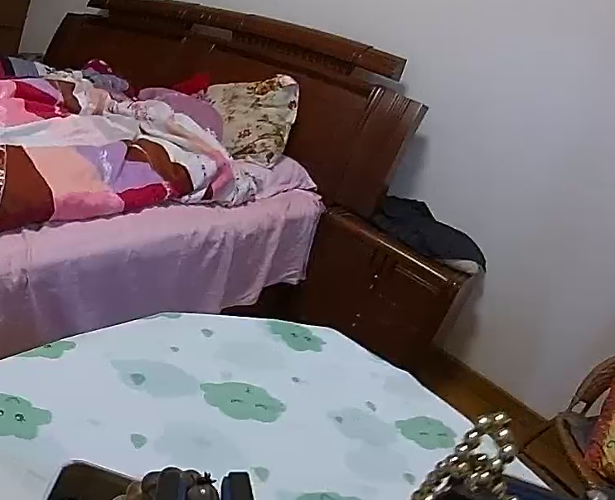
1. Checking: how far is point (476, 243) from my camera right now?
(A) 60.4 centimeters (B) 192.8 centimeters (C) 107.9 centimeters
B
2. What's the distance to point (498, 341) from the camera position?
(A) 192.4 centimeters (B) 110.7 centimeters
A
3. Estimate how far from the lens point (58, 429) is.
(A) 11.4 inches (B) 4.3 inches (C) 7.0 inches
A
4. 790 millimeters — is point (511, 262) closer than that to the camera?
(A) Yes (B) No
B
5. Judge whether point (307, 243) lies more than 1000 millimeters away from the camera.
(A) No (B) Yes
B
